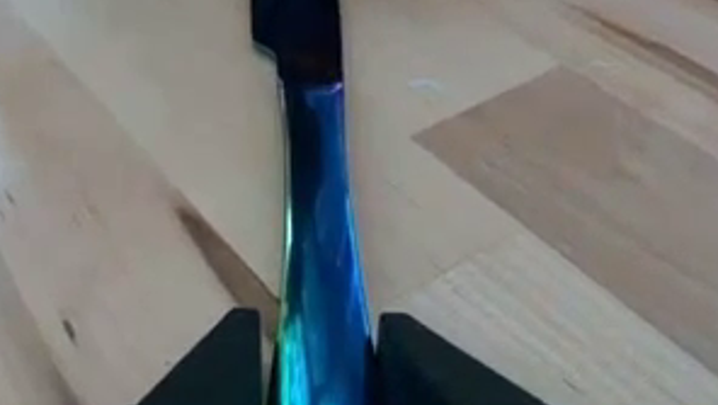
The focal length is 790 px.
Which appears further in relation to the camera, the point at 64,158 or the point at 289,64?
the point at 289,64

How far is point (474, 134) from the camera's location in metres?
0.150

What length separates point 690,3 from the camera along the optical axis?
0.195m

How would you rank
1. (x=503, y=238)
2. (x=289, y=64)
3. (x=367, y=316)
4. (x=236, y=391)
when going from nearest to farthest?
(x=236, y=391) < (x=367, y=316) < (x=503, y=238) < (x=289, y=64)

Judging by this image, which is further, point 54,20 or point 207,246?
point 54,20

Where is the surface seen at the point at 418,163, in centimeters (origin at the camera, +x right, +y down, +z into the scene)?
(1.0, -0.7, 14.2)

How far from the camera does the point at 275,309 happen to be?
0.114 m

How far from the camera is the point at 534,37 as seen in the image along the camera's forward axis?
17.8cm

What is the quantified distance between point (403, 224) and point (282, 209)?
0.065ft

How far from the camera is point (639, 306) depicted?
124 mm

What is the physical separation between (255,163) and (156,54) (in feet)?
0.132

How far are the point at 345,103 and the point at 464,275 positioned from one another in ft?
0.136

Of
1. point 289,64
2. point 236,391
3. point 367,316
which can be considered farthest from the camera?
point 289,64

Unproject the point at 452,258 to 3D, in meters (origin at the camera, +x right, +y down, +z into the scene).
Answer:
(0.014, 0.009, 0.126)

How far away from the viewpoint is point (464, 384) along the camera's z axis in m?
0.084

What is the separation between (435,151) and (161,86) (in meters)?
0.055

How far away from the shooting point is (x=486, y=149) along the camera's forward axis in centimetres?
14.7

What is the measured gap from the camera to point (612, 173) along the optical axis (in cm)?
14.6

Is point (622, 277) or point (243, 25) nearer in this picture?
point (622, 277)

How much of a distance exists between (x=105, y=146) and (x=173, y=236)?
2.7cm

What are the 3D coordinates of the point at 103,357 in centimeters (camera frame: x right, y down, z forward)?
(-3.5, 2.1, 10.5)

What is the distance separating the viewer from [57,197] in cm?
12.8
